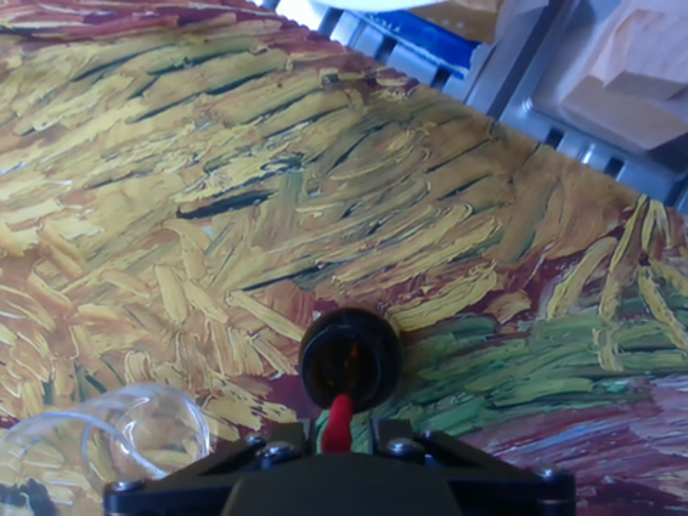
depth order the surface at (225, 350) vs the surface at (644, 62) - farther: the surface at (225, 350)
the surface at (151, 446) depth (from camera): 412mm
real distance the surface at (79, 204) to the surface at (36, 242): 38mm
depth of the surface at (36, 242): 425mm
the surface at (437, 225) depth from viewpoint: 404mm
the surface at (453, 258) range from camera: 402mm
